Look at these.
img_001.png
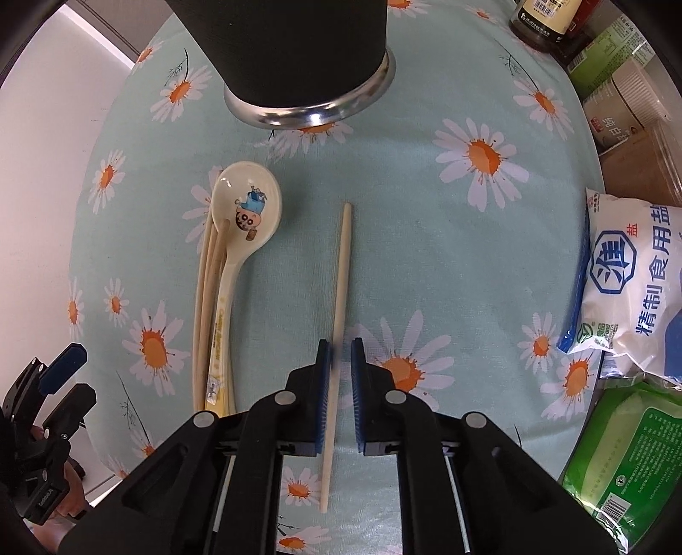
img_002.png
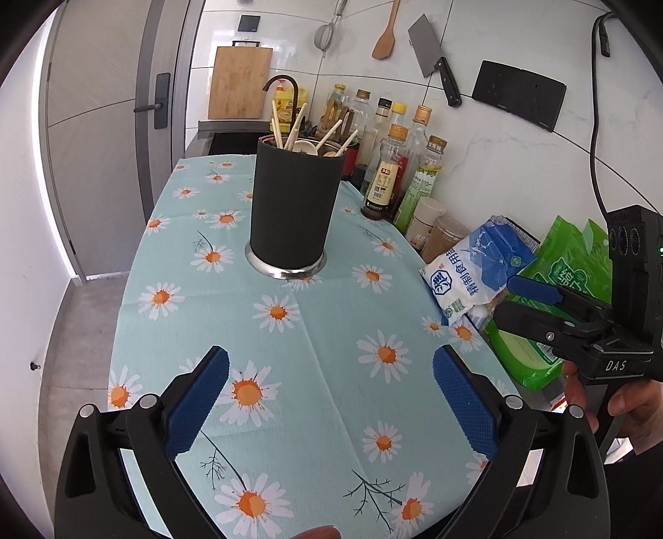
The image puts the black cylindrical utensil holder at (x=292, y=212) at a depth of 28.0 cm.
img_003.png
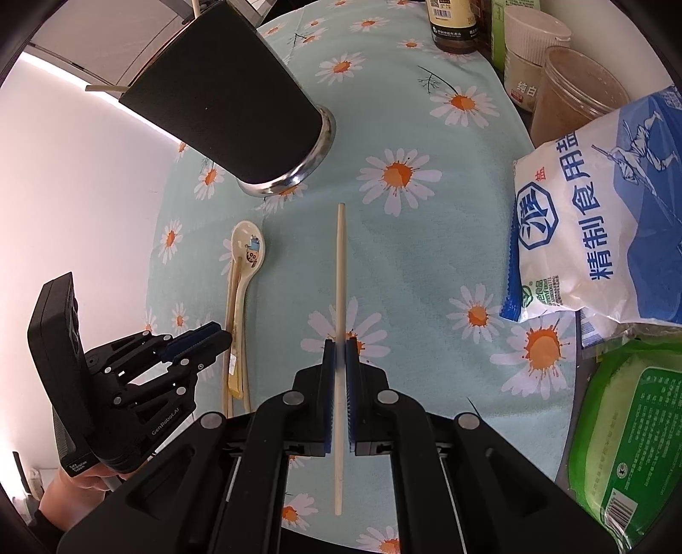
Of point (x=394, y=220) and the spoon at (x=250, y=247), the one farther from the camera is the spoon at (x=250, y=247).
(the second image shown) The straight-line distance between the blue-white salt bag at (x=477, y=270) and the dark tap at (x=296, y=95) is 98.1 cm.
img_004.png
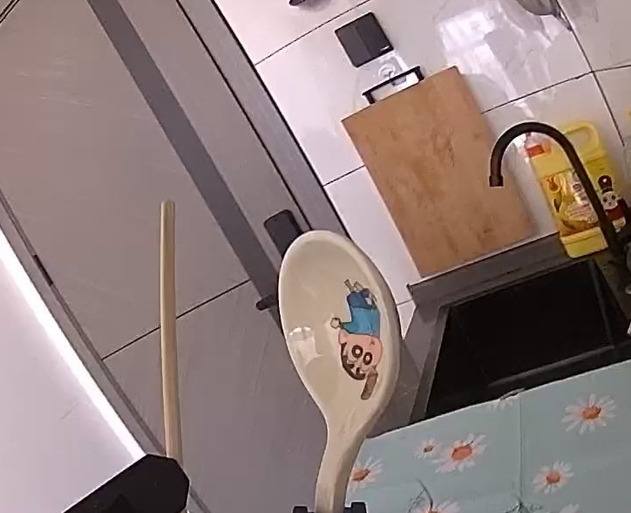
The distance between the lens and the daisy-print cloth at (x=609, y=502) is 37.3 cm.
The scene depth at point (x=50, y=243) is 140.9 cm.
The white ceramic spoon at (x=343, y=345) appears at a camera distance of 12.9 cm.
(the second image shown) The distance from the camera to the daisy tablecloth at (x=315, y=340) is 27.2 cm.
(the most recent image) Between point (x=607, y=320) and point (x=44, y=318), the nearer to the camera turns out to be point (x=607, y=320).
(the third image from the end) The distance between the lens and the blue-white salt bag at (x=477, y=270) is 33.6 cm.
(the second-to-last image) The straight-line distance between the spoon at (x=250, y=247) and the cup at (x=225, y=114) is 11.8 cm.
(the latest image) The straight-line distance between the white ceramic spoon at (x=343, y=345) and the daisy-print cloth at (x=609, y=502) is 38.9 cm.
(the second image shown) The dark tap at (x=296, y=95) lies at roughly 86.1 cm from the camera.
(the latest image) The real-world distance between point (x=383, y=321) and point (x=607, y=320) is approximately 96.9 cm.
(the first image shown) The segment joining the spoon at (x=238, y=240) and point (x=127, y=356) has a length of 13.1 cm.
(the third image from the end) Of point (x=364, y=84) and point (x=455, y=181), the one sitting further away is point (x=364, y=84).
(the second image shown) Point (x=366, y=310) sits 32.3 cm from the camera.
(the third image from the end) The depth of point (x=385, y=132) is 52.3 cm.
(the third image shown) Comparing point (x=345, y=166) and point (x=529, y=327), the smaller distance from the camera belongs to point (x=529, y=327).
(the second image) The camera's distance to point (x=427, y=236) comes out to 43.2 cm.
